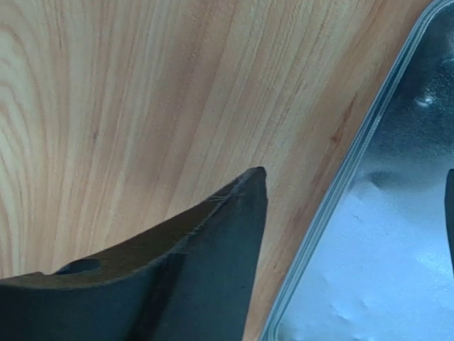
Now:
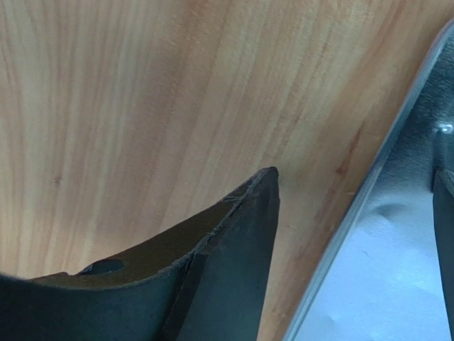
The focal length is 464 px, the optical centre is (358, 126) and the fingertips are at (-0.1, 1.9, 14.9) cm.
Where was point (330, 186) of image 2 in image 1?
[326, 152]
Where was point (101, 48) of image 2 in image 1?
[135, 21]
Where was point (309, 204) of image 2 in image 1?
[307, 168]
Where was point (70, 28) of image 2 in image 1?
[110, 3]
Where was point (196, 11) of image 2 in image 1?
out of view
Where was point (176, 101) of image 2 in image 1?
[194, 69]
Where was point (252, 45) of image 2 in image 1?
[260, 22]
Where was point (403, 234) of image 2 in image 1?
[392, 202]
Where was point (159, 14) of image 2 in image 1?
out of view
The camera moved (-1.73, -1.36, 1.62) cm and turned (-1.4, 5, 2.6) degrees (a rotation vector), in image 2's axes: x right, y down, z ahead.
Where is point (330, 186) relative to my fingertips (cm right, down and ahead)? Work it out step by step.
In image 1: (326, 152)
Lens distortion: small
With the camera's turn undone = (326, 152) rotated by (1.4, -5, -2.6) degrees = (286, 143)
Parallax in x = 286 - 330 = -44 px
Pixels from centre = 286 - 358 = -72 px
Depth = (focal length * move right - pixels from centre * move ahead) / parallax = (464 * (-1.73) - (-72) * 1.62) / (-44) = (-802.72 - (-116.64)) / (-44) = -686.08 / (-44) = 15.6 cm
Right of the camera = (x - centre x) * depth / focal length = (330 - 358) * 15.6 / 464 = -0.9 cm
Down from the camera = (y - centre y) * depth / focal length = (186 - 126) * 15.6 / 464 = 2.0 cm
From the fingertips = (right, down, depth) - fingertips = (-0.9, 2.0, 15.6) - (-0.1, 1.9, 14.9) = (-0.8, 0.1, 0.7) cm
Is that point where the fingertips would close? yes
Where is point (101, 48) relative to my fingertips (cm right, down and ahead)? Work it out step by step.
In image 1: (135, 21)
Lens distortion: small
With the camera's turn undone = (135, 21) rotated by (1.4, -5, -2.6) degrees = (76, 15)
Parallax in y = 15 - 48 = -33 px
Pixels from centre = 15 - 126 = -111 px
Depth = (focal length * move down - pixels from centre * move ahead) / parallax = (464 * (-1.36) - (-111) * 1.62) / (-33) = (-631.04 - (-179.82)) / (-33) = -451.22 / (-33) = 13.7 cm
Right of the camera = (x - centre x) * depth / focal length = (101 - 358) * 13.7 / 464 = -7.6 cm
Down from the camera = (y - centre y) * depth / focal length = (48 - 126) * 13.7 / 464 = -2.3 cm
From the fingertips = (right, down, depth) - fingertips = (-7.6, -2.3, 13.7) - (-0.1, 1.9, 14.9) = (-7.5, -4.2, -1.2) cm
Is that point where the fingertips would close? no
